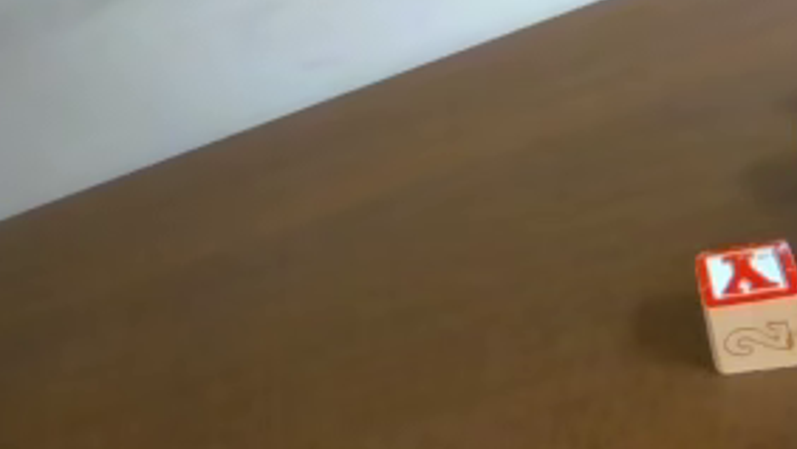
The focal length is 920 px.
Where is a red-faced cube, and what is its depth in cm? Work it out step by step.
Location: (750, 283)
Edges: (745, 246), (764, 368)
Apparent span = √((764 − 745)² + (368 − 246)²) = 123 px
Physical span ≈ 4.1 cm
Distance = focal length × physical span / apparent span = 920 × 4.1 / 123 = 30.7 cm
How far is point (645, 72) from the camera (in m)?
0.506
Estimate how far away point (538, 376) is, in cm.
34.6
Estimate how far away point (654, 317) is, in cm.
34.8
